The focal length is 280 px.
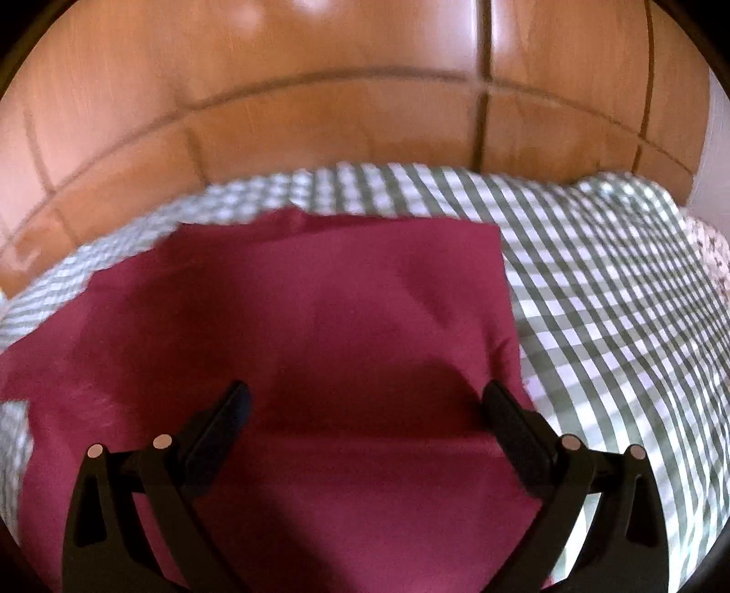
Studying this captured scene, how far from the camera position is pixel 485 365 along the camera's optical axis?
5.13 inches

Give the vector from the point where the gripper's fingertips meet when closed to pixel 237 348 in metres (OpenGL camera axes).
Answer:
(-0.067, 0.016, -0.008)

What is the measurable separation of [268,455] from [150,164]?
17.48 inches

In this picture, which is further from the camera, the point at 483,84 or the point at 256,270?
the point at 483,84

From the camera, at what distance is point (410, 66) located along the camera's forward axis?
0.247 meters

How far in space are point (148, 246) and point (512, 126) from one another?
20.47 inches

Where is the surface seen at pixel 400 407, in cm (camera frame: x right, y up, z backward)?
(1.5, -4.2, -11.6)

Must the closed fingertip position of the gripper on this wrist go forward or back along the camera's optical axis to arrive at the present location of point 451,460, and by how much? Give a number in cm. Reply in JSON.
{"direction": "back", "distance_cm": 3.2}

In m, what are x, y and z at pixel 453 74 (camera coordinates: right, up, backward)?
(0.112, 0.295, -0.254)

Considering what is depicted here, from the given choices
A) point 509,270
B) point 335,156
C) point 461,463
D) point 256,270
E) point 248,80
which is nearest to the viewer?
point 461,463

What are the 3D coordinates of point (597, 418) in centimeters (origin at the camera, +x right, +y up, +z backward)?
(13.7, -6.5, -11.6)

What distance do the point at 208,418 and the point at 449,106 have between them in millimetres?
403

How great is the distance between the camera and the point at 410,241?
17.9 centimetres

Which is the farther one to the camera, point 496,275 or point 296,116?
point 296,116

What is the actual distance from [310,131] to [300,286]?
0.265m

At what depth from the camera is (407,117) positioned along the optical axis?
305mm

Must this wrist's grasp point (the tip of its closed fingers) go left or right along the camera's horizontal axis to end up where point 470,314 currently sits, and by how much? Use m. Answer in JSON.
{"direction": "right", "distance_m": 0.056}

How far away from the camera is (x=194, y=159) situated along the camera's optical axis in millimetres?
310

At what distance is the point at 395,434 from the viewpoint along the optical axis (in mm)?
107

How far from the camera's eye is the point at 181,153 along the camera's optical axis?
0.298 m

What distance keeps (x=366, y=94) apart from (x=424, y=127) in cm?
9.0

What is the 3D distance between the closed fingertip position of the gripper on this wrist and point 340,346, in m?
0.024

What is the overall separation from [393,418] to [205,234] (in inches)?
9.74

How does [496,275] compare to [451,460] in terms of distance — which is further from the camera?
[496,275]

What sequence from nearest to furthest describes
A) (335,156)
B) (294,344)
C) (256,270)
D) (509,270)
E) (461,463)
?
(461,463) < (294,344) < (256,270) < (509,270) < (335,156)

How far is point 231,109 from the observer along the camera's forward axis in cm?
26.7

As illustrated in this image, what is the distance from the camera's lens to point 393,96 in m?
0.280
